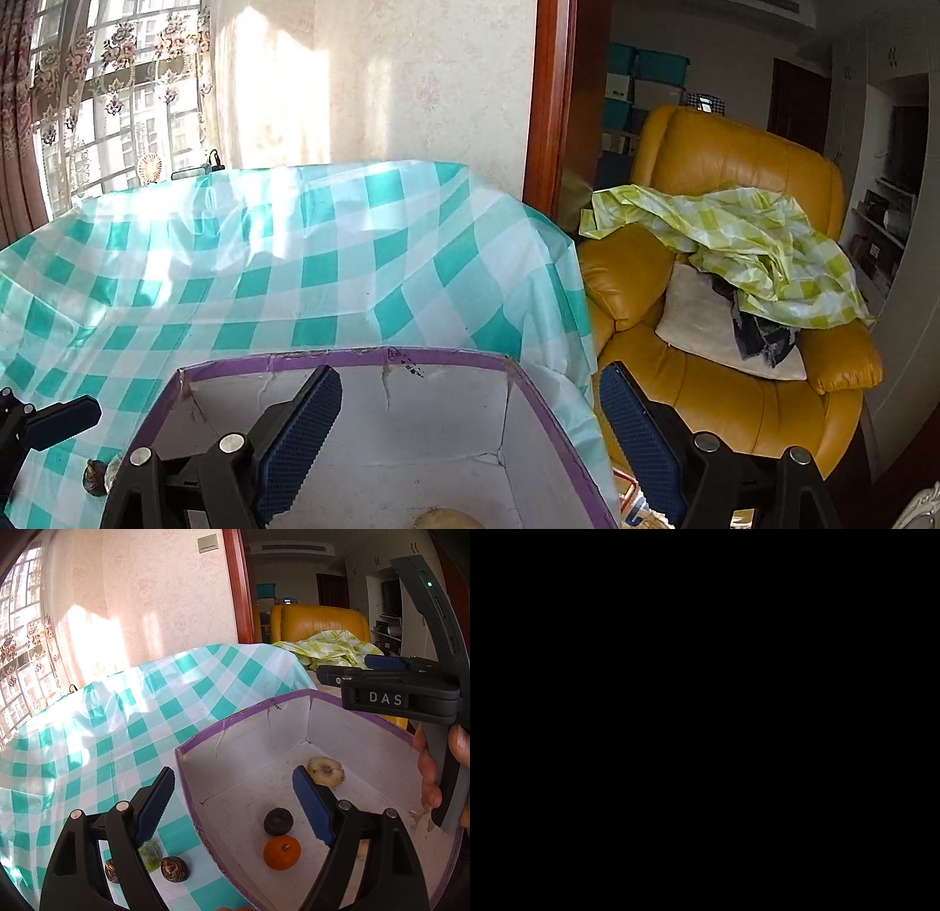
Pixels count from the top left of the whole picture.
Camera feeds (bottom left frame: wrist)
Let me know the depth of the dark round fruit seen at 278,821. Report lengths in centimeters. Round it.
Around 20 centimeters.

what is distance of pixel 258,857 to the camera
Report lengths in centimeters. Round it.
The camera is 18 centimeters from pixel 258,857.

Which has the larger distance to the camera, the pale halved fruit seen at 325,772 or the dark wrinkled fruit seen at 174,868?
The pale halved fruit is deeper.

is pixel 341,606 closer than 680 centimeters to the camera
yes

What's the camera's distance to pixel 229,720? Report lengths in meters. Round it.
Estimated at 0.24 meters.

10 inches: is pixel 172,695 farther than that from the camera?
yes

